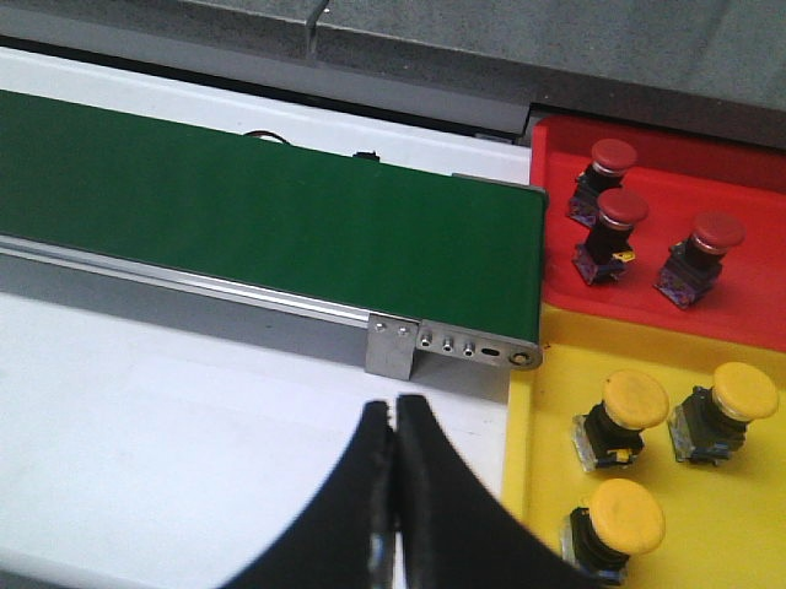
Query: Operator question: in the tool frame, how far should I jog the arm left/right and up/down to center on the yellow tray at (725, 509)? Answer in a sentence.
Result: Go 21.1 cm right and 20.4 cm down.
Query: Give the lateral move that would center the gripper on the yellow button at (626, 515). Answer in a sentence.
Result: My estimate is 11.6 cm right.
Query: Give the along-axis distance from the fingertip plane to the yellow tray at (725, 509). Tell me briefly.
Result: Something like 21.9 cm.
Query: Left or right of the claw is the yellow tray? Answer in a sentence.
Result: I'm going with right.
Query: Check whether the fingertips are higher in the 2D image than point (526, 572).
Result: Yes.
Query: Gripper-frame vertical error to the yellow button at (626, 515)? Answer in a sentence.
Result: You need 14.9 cm down.
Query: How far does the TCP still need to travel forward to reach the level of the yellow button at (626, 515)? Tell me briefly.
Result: Approx. 15.0 cm.
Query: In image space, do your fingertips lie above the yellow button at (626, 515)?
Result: Yes.
